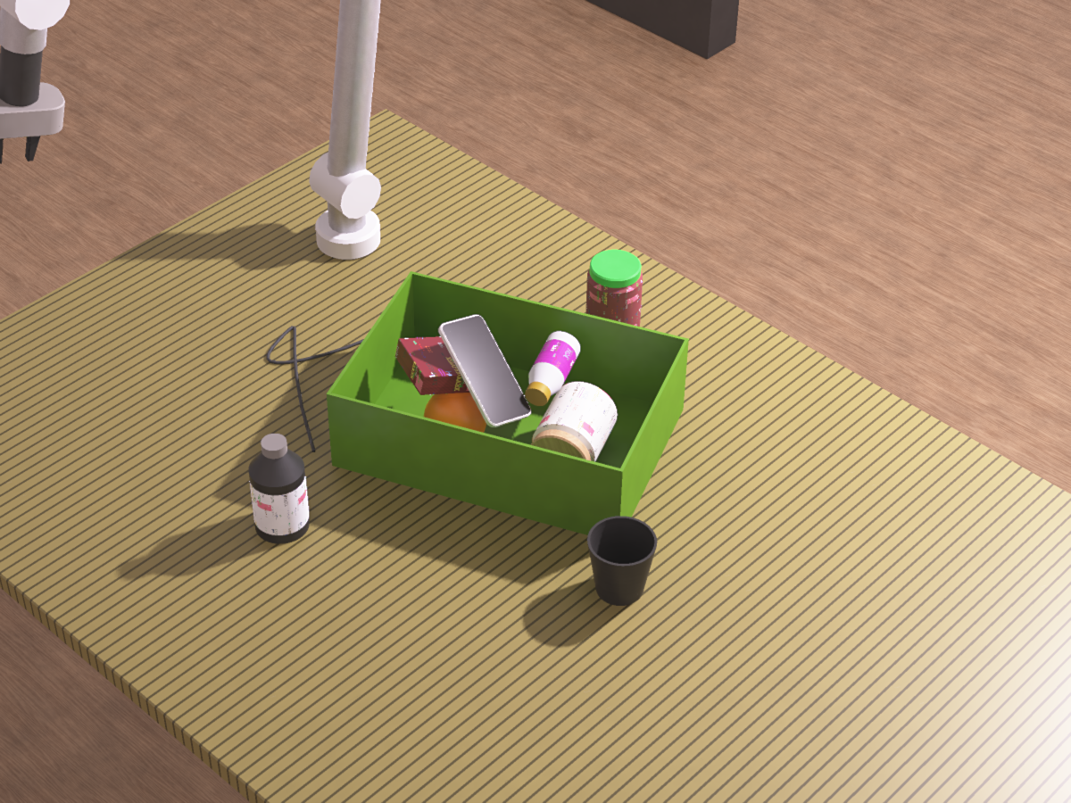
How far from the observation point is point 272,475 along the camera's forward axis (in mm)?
2366

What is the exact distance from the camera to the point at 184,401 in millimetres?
2622

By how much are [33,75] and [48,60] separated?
8.639 feet

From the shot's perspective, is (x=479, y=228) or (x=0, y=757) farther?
(x=0, y=757)

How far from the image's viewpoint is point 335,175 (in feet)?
9.119

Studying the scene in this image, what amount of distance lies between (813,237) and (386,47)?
1.222 meters

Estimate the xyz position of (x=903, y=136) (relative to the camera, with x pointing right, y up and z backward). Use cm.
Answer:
(84.7, 60.9, -464.7)

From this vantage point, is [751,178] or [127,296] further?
[751,178]

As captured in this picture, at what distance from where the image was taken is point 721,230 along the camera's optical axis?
4371mm

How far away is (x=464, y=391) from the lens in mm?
2516

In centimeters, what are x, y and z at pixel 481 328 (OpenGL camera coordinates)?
(-6.8, 9.1, -253.6)

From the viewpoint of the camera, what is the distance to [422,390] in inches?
97.94

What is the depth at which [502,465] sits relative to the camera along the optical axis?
242.3cm

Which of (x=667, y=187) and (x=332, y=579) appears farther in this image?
(x=667, y=187)

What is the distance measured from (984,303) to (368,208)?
180.5cm

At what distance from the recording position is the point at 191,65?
4.843 meters

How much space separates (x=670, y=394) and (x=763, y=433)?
5.93 inches
